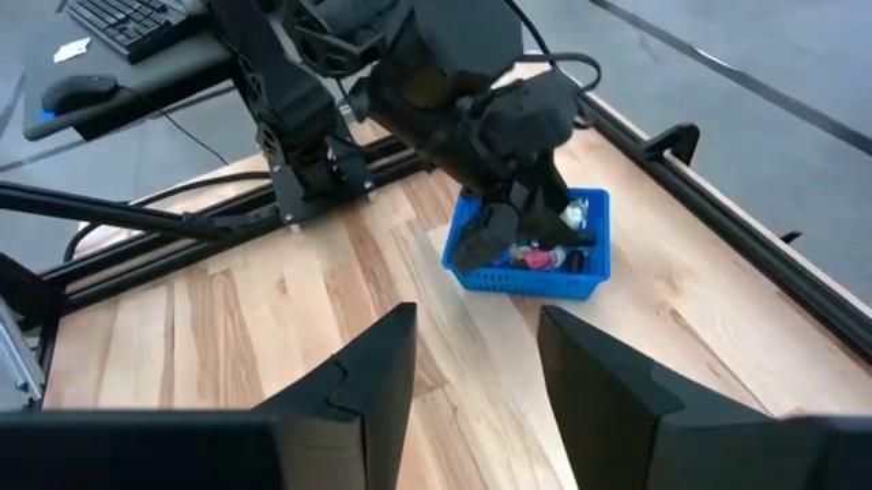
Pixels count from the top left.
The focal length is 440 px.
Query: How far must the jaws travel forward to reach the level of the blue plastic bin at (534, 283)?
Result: Approx. 0.29 m.
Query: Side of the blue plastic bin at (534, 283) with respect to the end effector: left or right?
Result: Right.
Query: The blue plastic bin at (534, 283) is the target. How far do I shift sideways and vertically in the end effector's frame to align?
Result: 0.08 m to the right and 0.13 m down.
